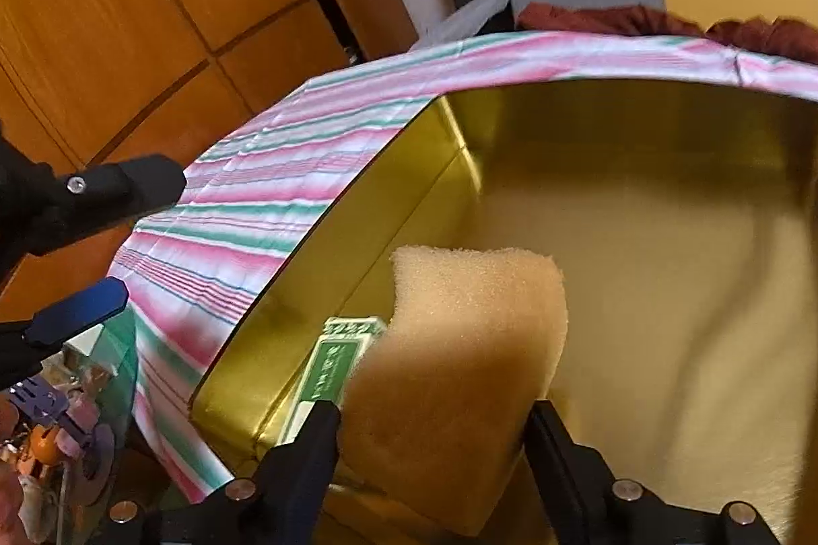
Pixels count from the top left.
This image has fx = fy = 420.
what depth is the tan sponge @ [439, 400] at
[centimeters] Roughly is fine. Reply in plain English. Seen from the camera, the tan sponge @ [439, 400] lies at a depth of 11 cm.
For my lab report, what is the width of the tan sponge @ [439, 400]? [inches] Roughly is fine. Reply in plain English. Measured across, the tan sponge @ [439, 400] comes to 2 in.
